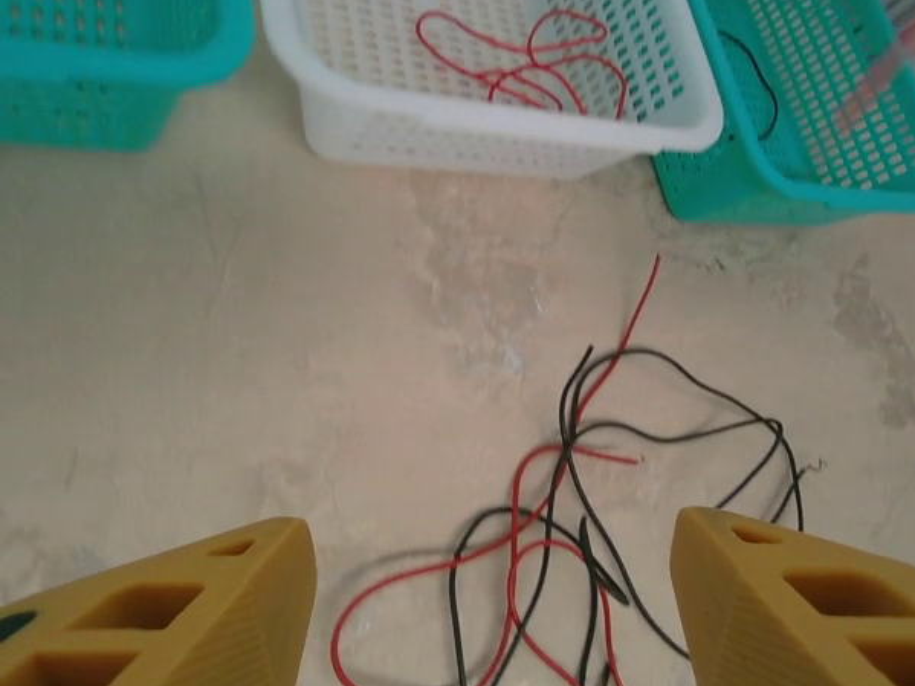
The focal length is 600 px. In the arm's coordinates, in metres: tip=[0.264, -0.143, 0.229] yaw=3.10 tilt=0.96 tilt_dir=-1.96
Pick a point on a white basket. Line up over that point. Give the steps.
White basket: at (382, 103)
Spot straight below the gripper: (276, 567)
Error right in the picture: about 0.000 m
Error up in the picture: about 0.180 m
Picture right, in the arm's axes = (cos(yaw), sin(yaw)) = (cos(3.10), sin(3.10)) = (-0.999, 0.042)
Picture up, in the arm's axes = (-sin(yaw), cos(yaw)) = (-0.042, -0.999)
Move = error right * picture right + error up * picture up = 0.000 * (-0.999, 0.042) + 0.180 * (-0.042, -0.999) = (-0.008, -0.180) m
Target = tip + move = (0.264, -0.143) + (-0.008, -0.180) = (0.256, -0.323) m
Length of the move = sqrt((-0.008)^2 + (-0.180)^2) = 0.180 m
Lined up before moving (within 0.02 m)? 0.180 >= 0.02, so no
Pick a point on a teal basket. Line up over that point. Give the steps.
Teal basket: at (119, 32)
Spot straight below the gripper: (276, 567)
Error right in the picture: about -0.123 m
Error up in the picture: about 0.262 m
Picture right, in the arm's axes = (cos(yaw), sin(yaw)) = (cos(3.10), sin(3.10)) = (-0.999, 0.042)
Picture up, in the arm's axes = (-sin(yaw), cos(yaw)) = (-0.042, -0.999)
Move = error right * picture right + error up * picture up = -0.123 * (-0.999, 0.042) + 0.262 * (-0.042, -0.999) = (0.112, -0.267) m
Target = tip + move = (0.264, -0.143) + (0.112, -0.267) = (0.376, -0.410) m
Length of the move = sqrt(0.112^2 + (-0.267)^2) = 0.290 m
Lined up before moving (within 0.02 m)? 0.290 >= 0.02, so no
